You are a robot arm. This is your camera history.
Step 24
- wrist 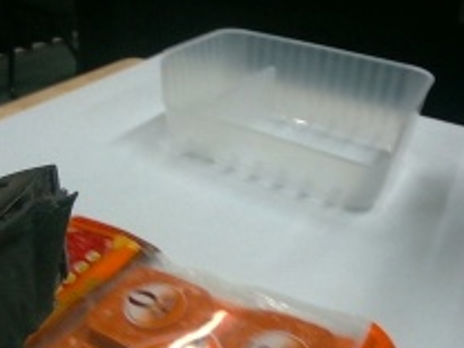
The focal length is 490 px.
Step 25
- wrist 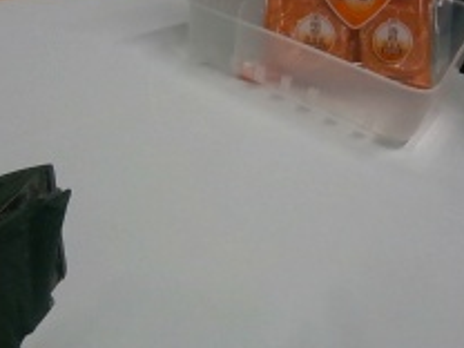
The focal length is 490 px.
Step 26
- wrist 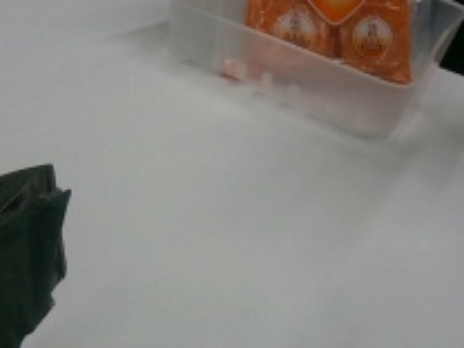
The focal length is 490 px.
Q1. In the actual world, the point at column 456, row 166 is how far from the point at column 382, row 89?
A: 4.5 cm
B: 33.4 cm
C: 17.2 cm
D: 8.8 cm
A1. D

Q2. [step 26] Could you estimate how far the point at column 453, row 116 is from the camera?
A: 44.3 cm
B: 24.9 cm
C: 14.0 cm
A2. A

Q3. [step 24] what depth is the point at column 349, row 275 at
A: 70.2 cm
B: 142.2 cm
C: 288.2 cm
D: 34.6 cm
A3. D

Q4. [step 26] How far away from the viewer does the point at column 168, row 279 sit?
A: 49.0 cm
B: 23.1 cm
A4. B

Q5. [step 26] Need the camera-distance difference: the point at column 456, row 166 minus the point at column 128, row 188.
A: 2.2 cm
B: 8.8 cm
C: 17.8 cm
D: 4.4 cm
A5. B

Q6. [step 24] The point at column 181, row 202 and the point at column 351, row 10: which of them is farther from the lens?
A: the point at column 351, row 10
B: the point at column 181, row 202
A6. A

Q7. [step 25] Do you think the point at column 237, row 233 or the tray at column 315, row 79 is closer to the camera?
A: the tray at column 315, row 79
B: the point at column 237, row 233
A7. B

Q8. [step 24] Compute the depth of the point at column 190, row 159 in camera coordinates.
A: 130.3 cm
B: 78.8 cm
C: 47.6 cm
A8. C

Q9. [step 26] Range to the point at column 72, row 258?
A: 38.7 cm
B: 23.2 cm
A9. B

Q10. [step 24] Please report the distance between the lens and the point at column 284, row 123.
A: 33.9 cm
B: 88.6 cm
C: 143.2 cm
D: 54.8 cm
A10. D

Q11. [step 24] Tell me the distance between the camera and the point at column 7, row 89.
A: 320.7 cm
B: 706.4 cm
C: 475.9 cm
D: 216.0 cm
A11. D

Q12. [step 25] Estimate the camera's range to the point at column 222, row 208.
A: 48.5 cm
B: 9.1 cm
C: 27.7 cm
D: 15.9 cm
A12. C

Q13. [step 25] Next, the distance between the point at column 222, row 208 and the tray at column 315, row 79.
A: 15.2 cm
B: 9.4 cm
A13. A

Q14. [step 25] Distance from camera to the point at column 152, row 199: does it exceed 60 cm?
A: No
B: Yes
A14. A

